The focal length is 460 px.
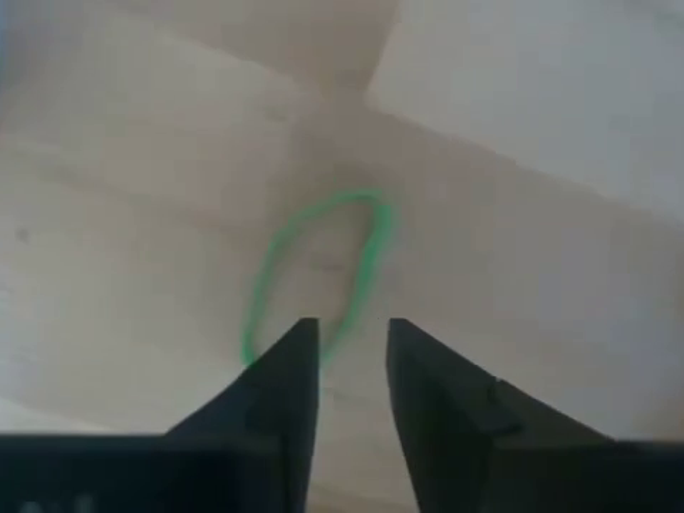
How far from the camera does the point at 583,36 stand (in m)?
0.124

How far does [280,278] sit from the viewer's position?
148mm

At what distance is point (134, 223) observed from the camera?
139 millimetres

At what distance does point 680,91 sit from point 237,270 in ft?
0.442

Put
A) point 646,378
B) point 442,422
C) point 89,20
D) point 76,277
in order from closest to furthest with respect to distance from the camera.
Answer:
point 442,422
point 89,20
point 76,277
point 646,378

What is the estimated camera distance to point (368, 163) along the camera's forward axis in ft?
0.441

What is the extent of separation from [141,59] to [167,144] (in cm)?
2.3

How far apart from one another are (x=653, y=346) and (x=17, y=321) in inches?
8.61

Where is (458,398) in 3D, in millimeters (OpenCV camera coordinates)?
(16, 20, 65)

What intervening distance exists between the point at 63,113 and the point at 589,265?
0.540 ft

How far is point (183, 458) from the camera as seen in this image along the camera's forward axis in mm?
34

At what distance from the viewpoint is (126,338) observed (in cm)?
15.5

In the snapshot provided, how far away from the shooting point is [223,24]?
118mm

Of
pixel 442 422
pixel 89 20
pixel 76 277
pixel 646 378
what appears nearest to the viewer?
pixel 442 422

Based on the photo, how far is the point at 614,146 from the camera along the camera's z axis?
136 millimetres

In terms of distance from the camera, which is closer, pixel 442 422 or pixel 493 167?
pixel 442 422

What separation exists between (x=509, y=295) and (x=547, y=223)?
0.026 meters

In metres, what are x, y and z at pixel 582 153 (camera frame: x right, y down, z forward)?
(0.068, -0.029, 0.136)

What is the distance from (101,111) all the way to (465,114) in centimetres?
10.2

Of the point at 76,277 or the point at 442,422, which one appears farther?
the point at 76,277

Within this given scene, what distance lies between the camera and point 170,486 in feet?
0.113

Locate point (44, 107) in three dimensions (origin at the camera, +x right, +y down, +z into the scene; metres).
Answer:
(-0.084, -0.042, 0.124)

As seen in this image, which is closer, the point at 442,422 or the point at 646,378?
the point at 442,422
